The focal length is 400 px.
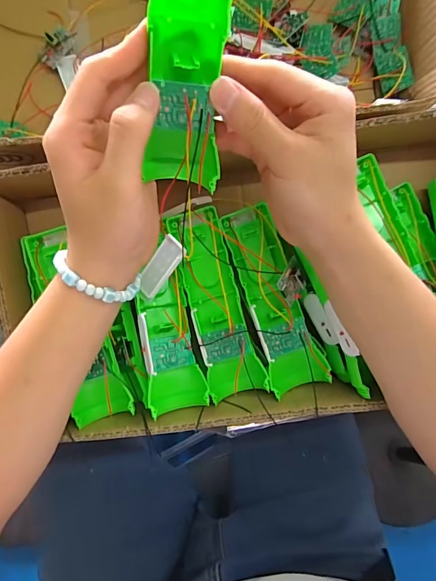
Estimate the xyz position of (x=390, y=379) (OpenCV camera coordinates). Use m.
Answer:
(0.125, 0.065, 0.285)

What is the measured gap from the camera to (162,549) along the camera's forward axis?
1.534 feet

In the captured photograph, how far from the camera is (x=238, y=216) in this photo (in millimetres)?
338

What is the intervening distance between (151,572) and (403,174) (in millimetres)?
527

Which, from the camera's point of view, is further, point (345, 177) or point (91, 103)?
point (345, 177)

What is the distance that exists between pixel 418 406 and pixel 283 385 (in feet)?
0.362

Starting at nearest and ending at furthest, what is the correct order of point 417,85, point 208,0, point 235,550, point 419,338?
1. point 208,0
2. point 419,338
3. point 417,85
4. point 235,550

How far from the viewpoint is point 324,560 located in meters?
0.446

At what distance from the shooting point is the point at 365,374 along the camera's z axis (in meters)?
0.307

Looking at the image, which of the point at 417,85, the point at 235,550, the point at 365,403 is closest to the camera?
the point at 365,403

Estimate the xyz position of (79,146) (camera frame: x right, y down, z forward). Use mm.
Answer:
(-73, -75, 213)

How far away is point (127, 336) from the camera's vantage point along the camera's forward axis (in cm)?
33.4

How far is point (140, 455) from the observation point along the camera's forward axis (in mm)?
523

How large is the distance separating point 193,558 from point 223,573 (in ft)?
0.171

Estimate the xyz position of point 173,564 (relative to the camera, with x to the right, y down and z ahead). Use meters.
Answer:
(-0.054, 0.329, 0.458)

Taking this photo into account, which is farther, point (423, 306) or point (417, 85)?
point (417, 85)

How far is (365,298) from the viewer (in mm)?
265

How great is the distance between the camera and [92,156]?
217mm

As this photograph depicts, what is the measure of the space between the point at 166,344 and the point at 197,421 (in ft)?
0.223

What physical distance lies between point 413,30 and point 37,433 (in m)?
0.456

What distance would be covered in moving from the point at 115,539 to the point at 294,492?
229mm

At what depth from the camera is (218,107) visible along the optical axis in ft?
0.736

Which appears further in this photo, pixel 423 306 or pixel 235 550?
pixel 235 550
